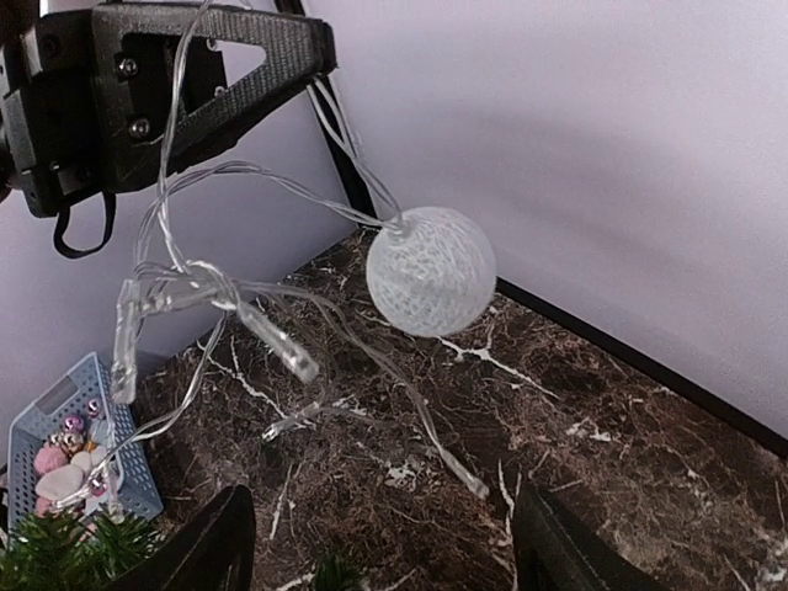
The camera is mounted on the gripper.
Side to side, the width of the white ball at x=431, y=273 is about 48 millimetres.
The Euclidean distance from the basket at x=86, y=381 to the white ball at x=431, y=273 measures 629 millimetres.
The white ball at x=431, y=273 appears at a camera distance of 147 millimetres.
